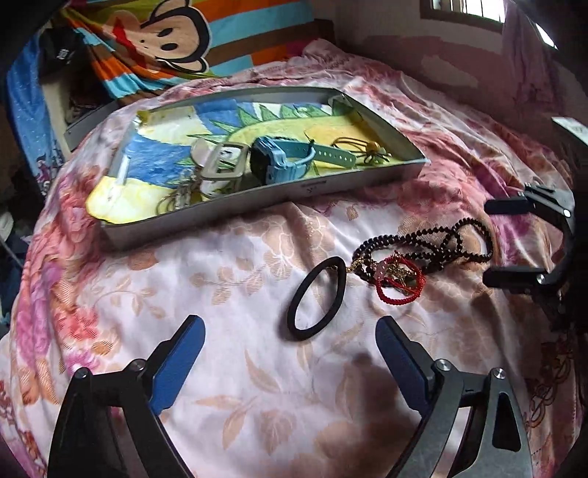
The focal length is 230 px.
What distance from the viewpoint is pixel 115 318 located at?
0.12 m

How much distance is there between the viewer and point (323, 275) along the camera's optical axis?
16.4cm

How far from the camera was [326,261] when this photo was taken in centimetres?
16.5

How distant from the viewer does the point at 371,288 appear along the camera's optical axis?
159 millimetres

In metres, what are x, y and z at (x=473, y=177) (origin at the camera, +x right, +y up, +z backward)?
(0.256, 0.111, -0.226)

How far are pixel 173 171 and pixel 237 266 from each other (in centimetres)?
14.9

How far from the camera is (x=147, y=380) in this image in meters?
0.06

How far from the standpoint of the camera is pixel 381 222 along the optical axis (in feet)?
0.69

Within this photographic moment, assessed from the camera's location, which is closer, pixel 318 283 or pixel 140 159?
pixel 318 283

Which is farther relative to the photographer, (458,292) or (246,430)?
(458,292)

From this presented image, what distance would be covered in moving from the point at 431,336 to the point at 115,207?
0.879 ft

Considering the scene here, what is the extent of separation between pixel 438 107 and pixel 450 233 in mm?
675

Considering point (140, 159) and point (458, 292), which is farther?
point (140, 159)

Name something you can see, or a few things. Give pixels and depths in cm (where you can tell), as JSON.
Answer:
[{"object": "grey tray", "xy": [353, 184], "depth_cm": 21.0}, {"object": "blue watch", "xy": [279, 158], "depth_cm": 17.4}, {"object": "red cord bracelet", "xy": [399, 283]}, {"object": "black hair band", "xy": [318, 298]}, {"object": "striped monkey blanket", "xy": [176, 40]}, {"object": "gold hair tie", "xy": [371, 151]}]

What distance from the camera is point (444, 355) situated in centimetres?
10.9

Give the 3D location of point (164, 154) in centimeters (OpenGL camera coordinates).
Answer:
(-15.9, 12.9, -23.2)

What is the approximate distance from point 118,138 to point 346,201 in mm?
379

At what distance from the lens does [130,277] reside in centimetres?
14.4
